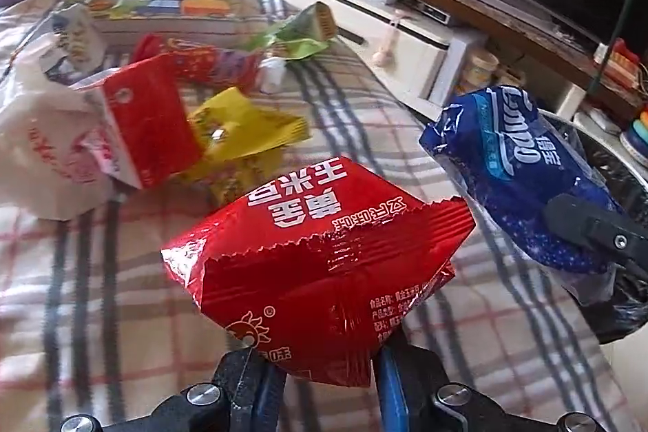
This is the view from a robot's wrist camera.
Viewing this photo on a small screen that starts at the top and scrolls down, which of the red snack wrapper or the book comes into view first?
the book

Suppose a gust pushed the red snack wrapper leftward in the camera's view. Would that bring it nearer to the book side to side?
yes

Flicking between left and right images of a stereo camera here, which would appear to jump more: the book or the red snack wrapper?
the red snack wrapper

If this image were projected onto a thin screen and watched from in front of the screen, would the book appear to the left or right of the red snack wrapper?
left

